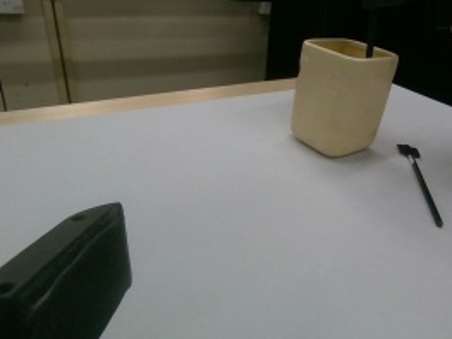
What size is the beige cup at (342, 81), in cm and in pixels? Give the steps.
Actual size ≈ 13.8 cm
Edges: (322, 154), (354, 41)
Apparent size = √((354 − 322)² + (154 − 41)²) = 117 px
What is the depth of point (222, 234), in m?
0.286
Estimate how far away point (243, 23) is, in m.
1.742
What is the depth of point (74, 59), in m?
1.361
